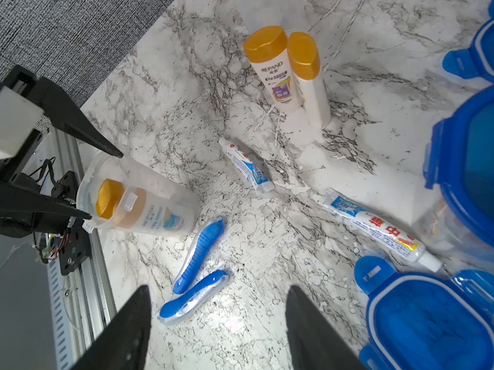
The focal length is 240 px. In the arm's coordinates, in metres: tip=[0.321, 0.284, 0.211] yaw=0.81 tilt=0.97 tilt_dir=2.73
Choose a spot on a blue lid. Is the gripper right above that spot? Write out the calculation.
Blue lid: at (432, 332)
Going straight down, the gripper lands at: (304, 289)
Error right in the image: about 0.100 m
Error up in the image: about -0.028 m
Image right, in the arm's axes = (cos(yaw), sin(yaw)) = (cos(0.81), sin(0.81)) = (0.689, 0.724)
Image up, in the arm's axes = (-sin(yaw), cos(yaw)) = (-0.724, 0.689)
Move = error right * image right + error up * image up = 0.100 * (0.689, 0.724) + (-0.028) * (-0.724, 0.689) = (0.089, 0.053) m
Target = tip + move = (0.321, 0.284) + (0.089, 0.053) = (0.410, 0.337) m
Length of the move = sqrt(0.089^2 + 0.053^2) = 0.104 m
Lined up (within 0.02 m)? 0.104 >= 0.02, so no
